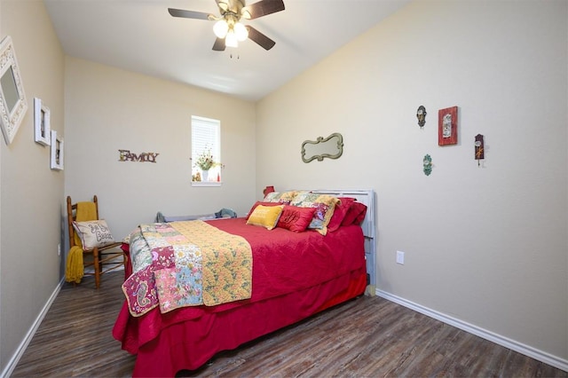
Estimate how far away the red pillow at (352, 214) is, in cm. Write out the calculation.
Edges: (357, 201), (345, 226)
Physical size ≈ 30.0 cm
Apparent size = √((357 − 345)² + (226 − 201)²) = 28 px
Focal length ≈ 240 px
Distance from the camera = focal length × physical size / apparent size = 240 × 30.0 / 28 = 257.1 cm
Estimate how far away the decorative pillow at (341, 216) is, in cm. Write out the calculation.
Edges: (347, 197), (333, 231)
Physical size ≈ 38.1 cm
Apparent size = √((347 − 333)² + (231 − 197)²) = 37 px
Distance from the camera = focal length × physical size / apparent size = 240 × 38.1 / 37 = 247.1 cm
